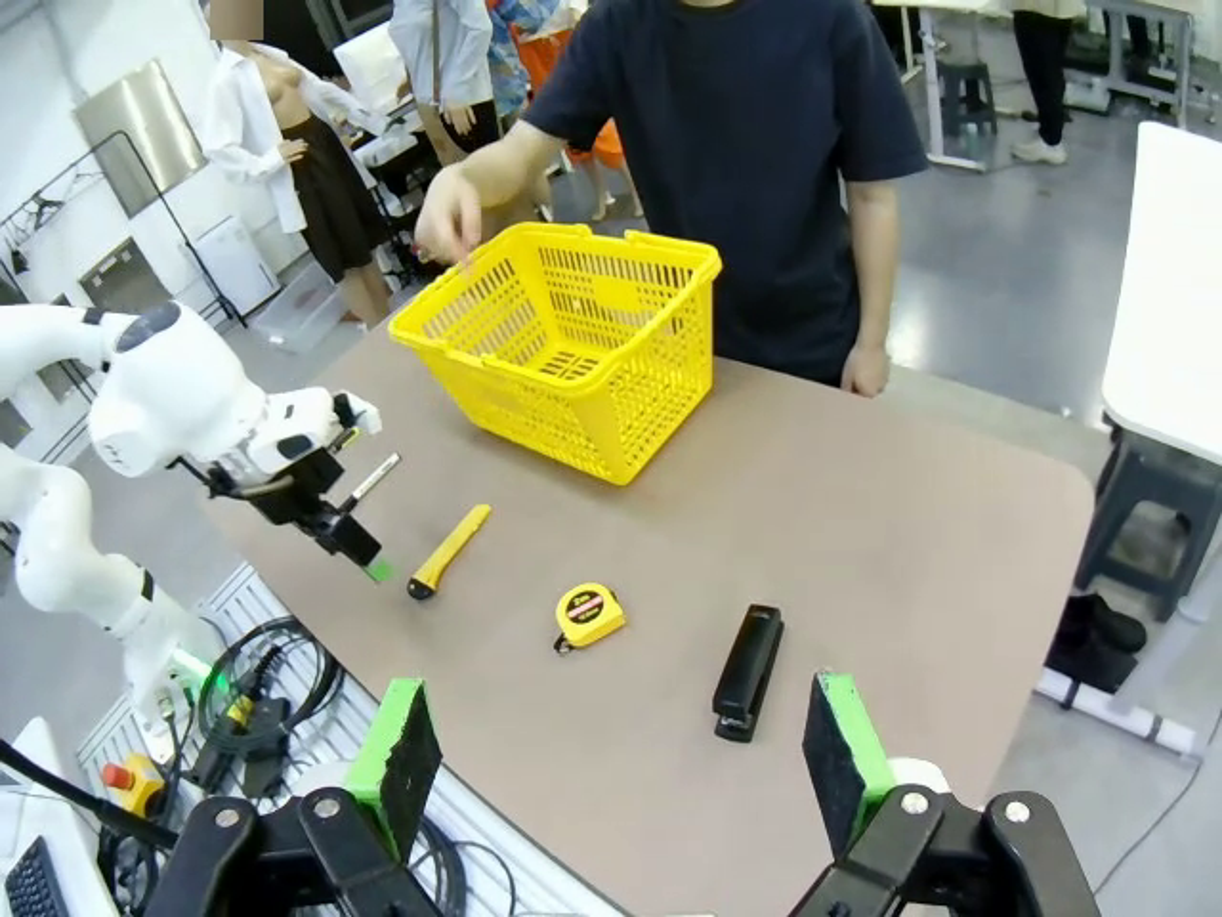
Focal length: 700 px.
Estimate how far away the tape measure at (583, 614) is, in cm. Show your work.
Actual span ≈ 6.0 cm
Opposite edges: (560, 626), (615, 599)
Span in the image = √((615 - 560)² + (626 - 599)²) = 61 px
Distance from the camera = focal length · actual span / span in the image = 700 · 6.0 / 61 = 68.9 cm
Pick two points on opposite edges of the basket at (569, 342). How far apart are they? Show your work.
Actual span ≈ 27.6 cm
Opposite edges: (516, 441), (597, 237)
Span in the image = √((597 - 516)² + (441 - 237)²) = 219 px
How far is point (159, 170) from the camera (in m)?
3.134
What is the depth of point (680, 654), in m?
0.631
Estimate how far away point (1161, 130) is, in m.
1.104
